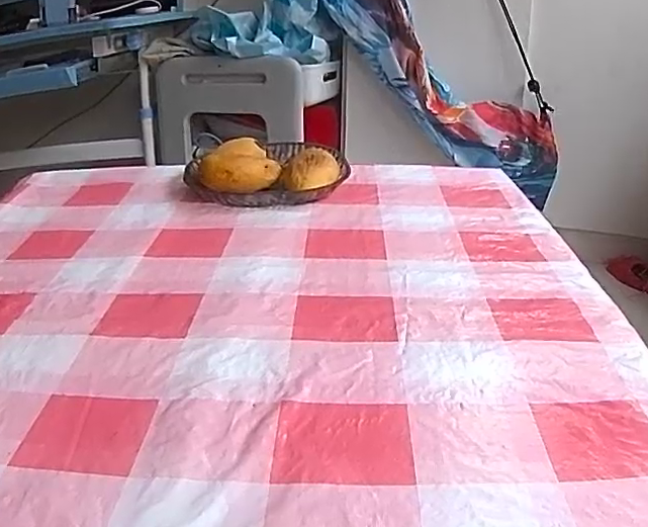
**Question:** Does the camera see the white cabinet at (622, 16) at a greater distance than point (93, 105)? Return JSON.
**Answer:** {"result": false}

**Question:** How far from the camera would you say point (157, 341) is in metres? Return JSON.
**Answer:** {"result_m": 0.32}

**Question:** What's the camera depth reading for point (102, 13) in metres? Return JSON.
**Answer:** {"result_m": 1.33}

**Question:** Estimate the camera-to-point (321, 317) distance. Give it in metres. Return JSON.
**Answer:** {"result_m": 0.34}

